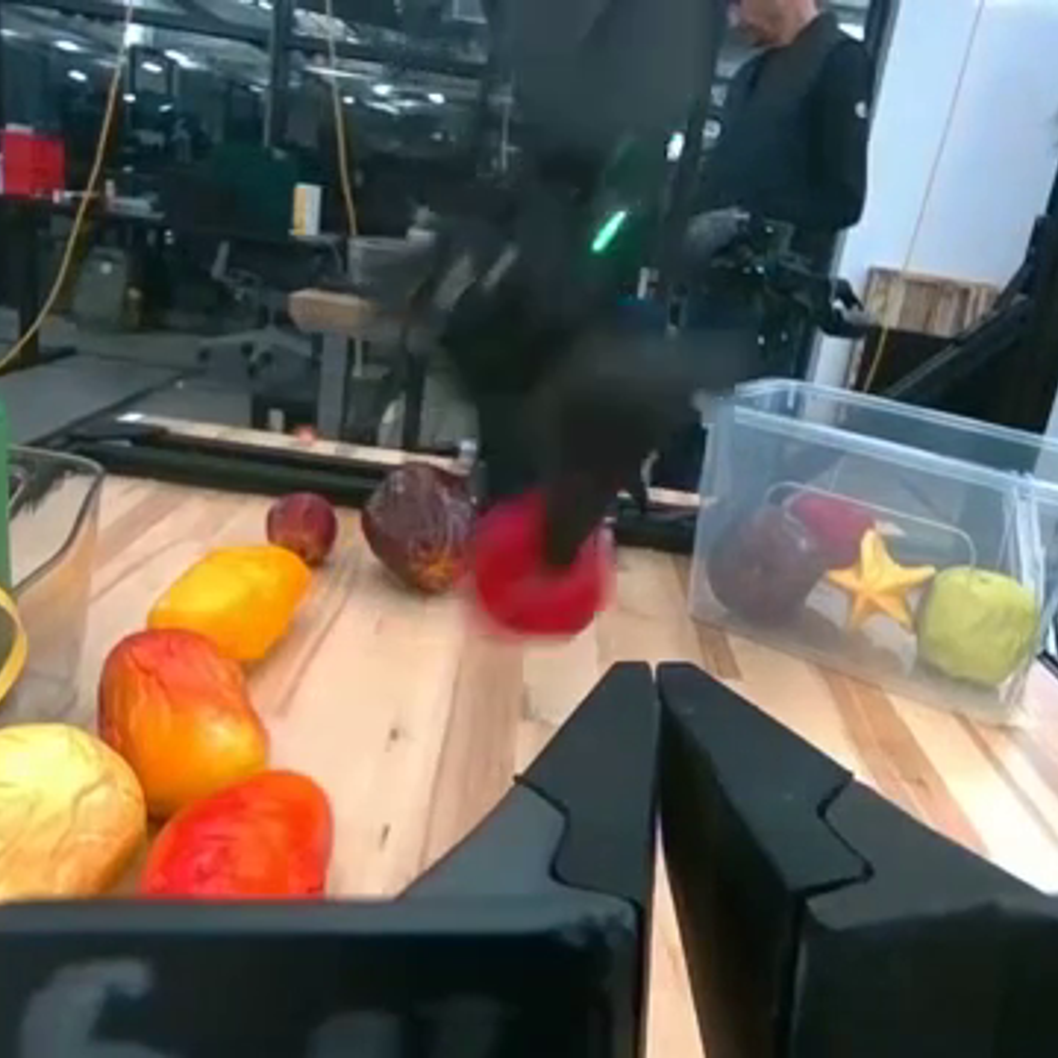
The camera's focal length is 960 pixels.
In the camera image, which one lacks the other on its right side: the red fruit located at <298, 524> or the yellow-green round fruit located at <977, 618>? the yellow-green round fruit
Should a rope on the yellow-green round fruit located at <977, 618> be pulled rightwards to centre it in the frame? no
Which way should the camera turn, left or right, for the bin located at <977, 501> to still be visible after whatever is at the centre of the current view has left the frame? right
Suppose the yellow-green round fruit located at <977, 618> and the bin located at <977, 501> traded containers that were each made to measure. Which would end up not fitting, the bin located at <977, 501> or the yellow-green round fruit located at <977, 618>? the bin
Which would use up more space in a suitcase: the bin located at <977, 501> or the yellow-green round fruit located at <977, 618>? the bin
